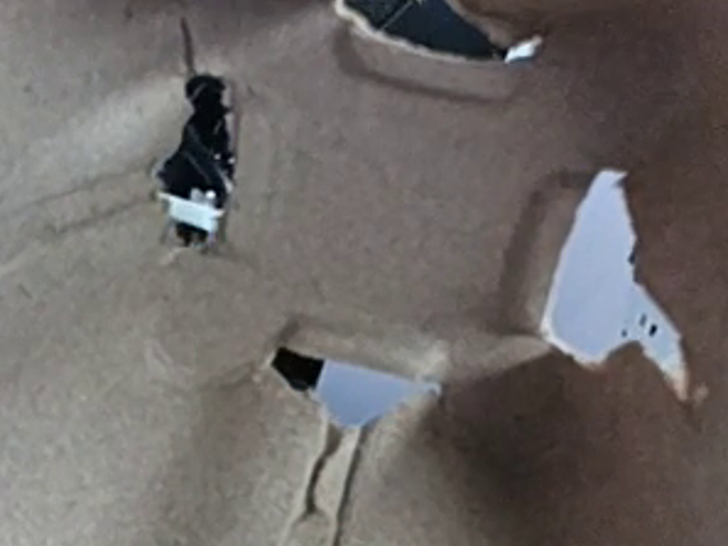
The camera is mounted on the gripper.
Of the spot at x=572, y=6 and the spot at x=442, y=488, the lower depth value goes to the spot at x=572, y=6.
The spot at x=96, y=432 appears at a camera distance of 82 millimetres.
The direct distance between the spot at x=96, y=520 and the spot at x=442, y=488 works out to 38 millimetres.
The distance between the lens and the spot at x=197, y=478 is 86 millimetres.
